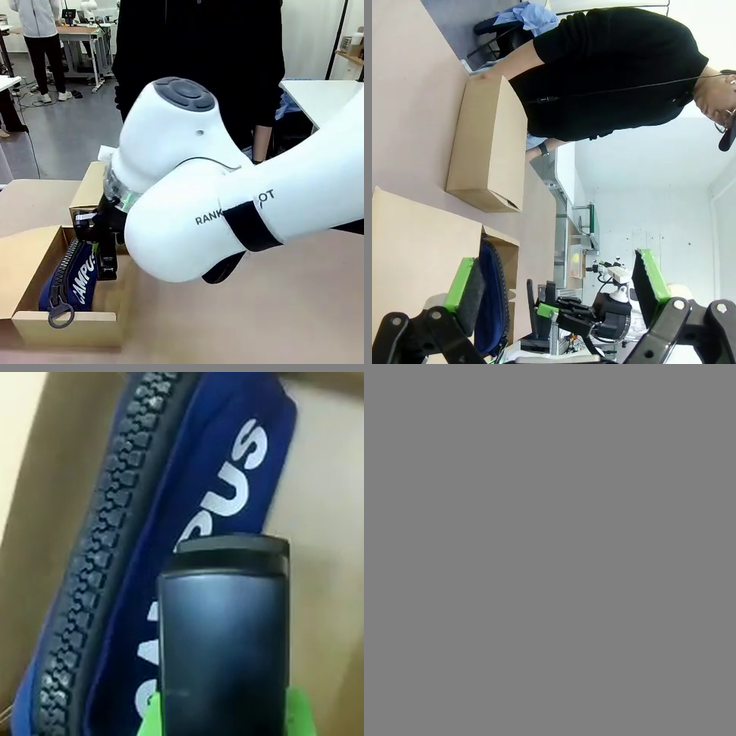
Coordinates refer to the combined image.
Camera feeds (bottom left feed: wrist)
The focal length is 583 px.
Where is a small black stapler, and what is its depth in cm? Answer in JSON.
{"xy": [225, 651], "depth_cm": 11.9}
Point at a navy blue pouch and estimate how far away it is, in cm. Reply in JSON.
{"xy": [183, 490], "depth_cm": 23.4}
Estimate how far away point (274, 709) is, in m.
0.119
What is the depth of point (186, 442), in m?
0.224
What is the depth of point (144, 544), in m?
0.221
